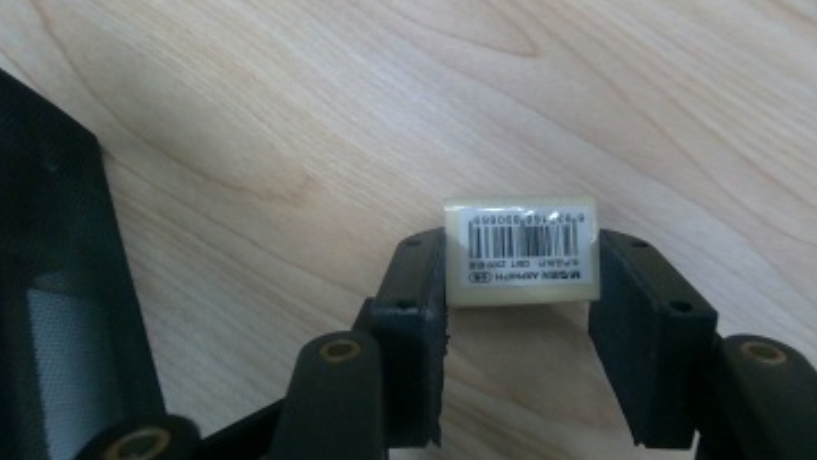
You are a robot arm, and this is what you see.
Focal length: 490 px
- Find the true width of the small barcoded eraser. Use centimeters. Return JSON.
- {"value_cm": 3}
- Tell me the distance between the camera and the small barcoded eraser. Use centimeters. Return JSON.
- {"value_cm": 11}
